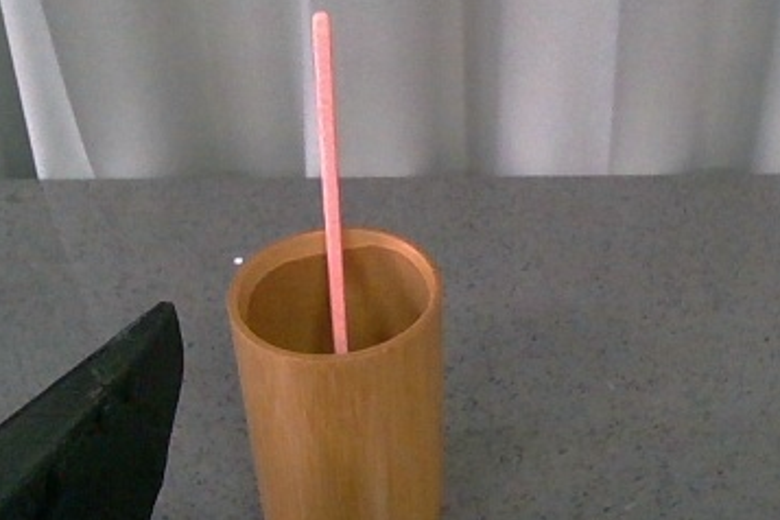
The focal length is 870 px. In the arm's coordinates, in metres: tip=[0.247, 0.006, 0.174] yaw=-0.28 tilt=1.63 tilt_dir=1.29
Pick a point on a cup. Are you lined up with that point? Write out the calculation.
Cup: at (346, 429)
Where the gripper would land if lowered straight down: below the picture
Error right in the picture ~ -0.052 m
Error up in the picture ~ 0.159 m
Picture right, in the arm's axes = (cos(yaw), sin(yaw)) = (cos(-0.28), sin(-0.28)) = (0.961, -0.276)
Picture up, in the arm's axes = (-sin(yaw), cos(yaw)) = (0.276, 0.961)
Move = error right * picture right + error up * picture up = -0.052 * (0.961, -0.276) + 0.159 * (0.276, 0.961) = (-0.006, 0.167) m
New position = tip + move = (0.247, 0.006) + (-0.006, 0.167) = (0.241, 0.173) m
Distance to move = sqrt((-0.006)**2 + 0.167**2) = 0.167 m
Lined up (within 0.02 m)? 0.167 >= 0.02, so no
